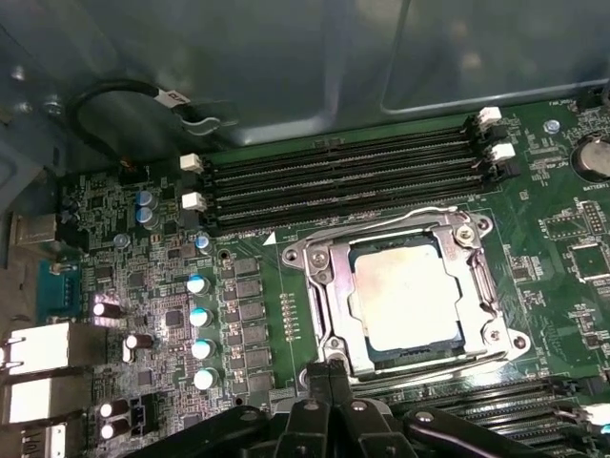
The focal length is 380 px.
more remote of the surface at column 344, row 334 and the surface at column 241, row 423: The surface at column 344, row 334
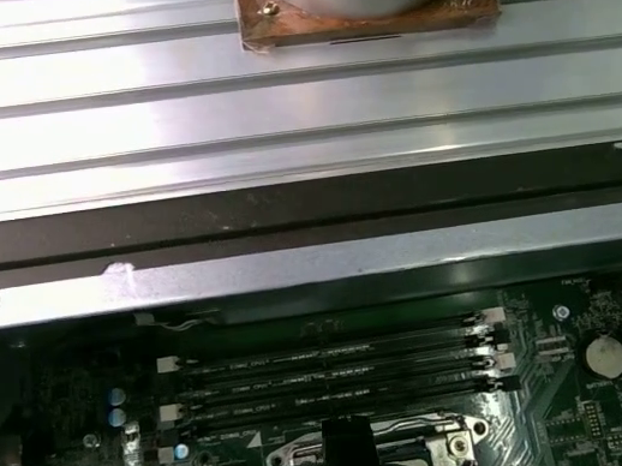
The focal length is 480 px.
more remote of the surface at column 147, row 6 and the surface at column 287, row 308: The surface at column 147, row 6
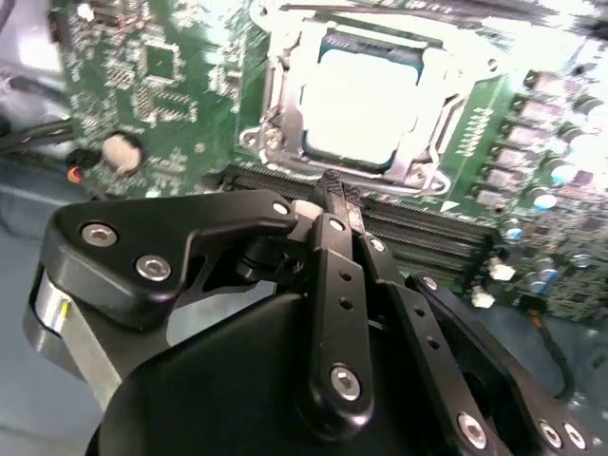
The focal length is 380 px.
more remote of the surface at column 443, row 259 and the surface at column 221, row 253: The surface at column 443, row 259
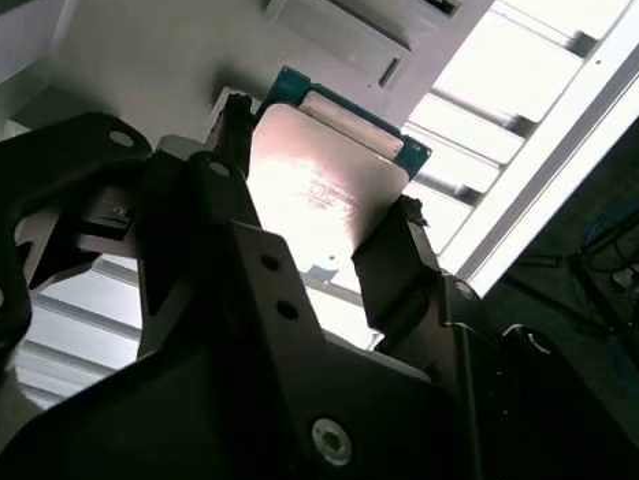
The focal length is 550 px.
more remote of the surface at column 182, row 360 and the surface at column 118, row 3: The surface at column 118, row 3
